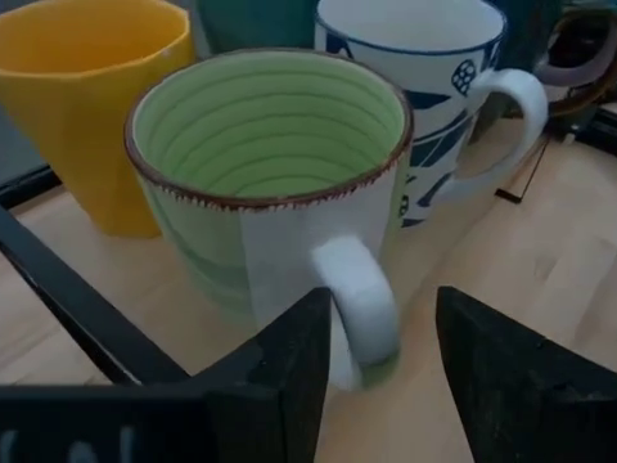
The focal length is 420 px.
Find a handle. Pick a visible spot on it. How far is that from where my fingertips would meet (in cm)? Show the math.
Where the fingertips would meet: at (389, 308), depth ≈ 11.0 cm
Handle: at (366, 323), depth ≈ 10.8 cm
Ahead = object depth - fingertip depth = 10.8 - 11.0 = -0.2 cm
Right of the fingertips ≈ -0.6 cm
Down from the fingertips ≈ 0.4 cm
Distance = sqrt(ahead^2 + right^2 + down^2) = sqrt((-0.2)^2 + (-0.6)^2 + 0.4^2) = 0.7 cm
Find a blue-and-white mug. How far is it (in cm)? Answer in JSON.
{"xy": [438, 52], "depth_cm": 15.3}
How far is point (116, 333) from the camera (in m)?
0.154
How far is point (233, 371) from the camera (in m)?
0.063
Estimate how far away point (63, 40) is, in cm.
19.3
